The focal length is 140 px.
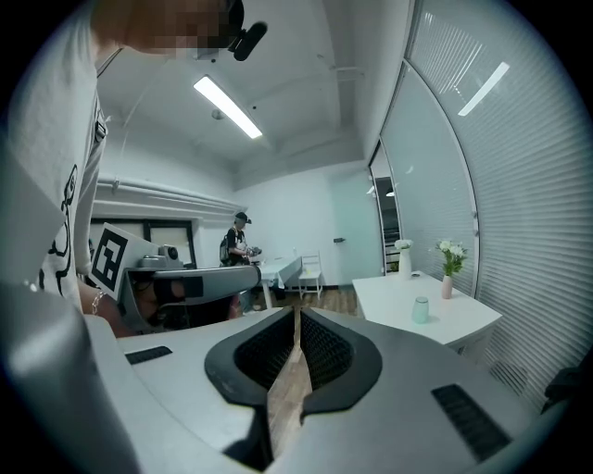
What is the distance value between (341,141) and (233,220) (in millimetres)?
3111

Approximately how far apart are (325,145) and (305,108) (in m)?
0.868

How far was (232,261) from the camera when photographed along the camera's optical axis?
221.6 centimetres

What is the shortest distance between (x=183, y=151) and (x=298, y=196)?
248.7 centimetres

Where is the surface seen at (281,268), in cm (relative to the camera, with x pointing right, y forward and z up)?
(-22.8, 189.4, -43.7)

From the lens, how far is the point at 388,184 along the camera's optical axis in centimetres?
242.4

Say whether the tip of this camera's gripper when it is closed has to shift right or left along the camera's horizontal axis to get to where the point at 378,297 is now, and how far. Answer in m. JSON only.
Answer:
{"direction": "right", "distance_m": 0.501}

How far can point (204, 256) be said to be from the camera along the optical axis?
2.429 m

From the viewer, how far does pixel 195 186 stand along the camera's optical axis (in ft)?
7.483

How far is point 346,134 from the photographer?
251.6 cm

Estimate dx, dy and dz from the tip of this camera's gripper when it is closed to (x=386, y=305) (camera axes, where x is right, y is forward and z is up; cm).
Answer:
(49.1, 53.1, -32.0)

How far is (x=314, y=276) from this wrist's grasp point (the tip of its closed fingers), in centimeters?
252.3

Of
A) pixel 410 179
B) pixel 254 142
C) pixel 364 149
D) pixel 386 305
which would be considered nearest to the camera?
pixel 386 305

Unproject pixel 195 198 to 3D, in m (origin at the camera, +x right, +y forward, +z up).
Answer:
(-1.662, 1.942, 0.637)

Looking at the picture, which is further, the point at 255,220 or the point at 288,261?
the point at 255,220

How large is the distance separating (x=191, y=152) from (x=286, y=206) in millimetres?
2297

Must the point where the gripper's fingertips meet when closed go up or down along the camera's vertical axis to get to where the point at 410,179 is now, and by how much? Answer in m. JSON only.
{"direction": "up", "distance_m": 0.622}

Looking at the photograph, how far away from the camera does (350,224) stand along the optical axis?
2.558 m

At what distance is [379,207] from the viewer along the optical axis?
92.60 inches

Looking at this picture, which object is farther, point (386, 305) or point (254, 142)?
point (254, 142)

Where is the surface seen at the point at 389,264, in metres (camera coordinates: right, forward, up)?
(1.900, 2.556, -0.556)

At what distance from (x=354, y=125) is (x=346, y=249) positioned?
2.693 m

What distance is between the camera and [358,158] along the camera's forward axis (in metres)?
2.465

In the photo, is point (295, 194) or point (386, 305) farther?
point (295, 194)

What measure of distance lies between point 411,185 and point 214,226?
3349 mm

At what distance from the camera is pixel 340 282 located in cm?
266.5

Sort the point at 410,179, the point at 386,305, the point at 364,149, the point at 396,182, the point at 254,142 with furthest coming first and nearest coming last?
1. the point at 254,142
2. the point at 364,149
3. the point at 396,182
4. the point at 410,179
5. the point at 386,305
